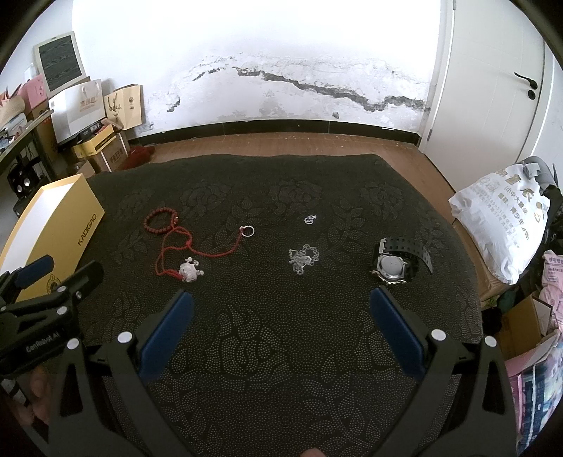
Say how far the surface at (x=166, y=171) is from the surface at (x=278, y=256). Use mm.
340
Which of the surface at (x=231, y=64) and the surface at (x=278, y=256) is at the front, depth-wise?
surface at (x=278, y=256)
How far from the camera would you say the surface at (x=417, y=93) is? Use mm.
1174
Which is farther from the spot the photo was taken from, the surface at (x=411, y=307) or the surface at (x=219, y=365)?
surface at (x=411, y=307)
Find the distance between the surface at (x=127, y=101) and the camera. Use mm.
1048
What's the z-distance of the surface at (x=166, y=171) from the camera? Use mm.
428
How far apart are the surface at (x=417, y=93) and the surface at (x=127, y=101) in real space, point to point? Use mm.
2182
